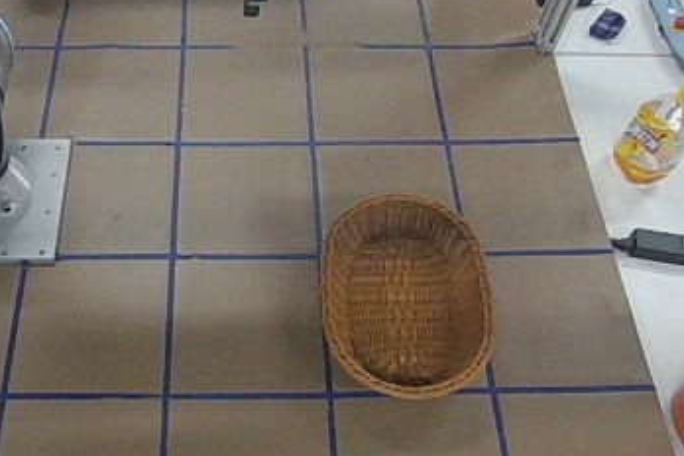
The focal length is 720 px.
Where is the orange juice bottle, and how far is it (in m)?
(661, 134), 1.260 m
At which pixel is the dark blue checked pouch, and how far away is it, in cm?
(610, 22), 152.4 cm
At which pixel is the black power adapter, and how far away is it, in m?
(663, 246), 1.254 m
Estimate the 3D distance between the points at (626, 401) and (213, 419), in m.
0.603
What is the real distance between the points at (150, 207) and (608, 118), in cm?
92.6
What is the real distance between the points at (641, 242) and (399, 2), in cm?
66.7
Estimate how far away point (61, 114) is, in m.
1.336
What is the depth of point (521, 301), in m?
1.136
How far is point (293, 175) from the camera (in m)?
1.262
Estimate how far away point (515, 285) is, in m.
1.154
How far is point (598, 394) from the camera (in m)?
1.058
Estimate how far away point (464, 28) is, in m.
1.445
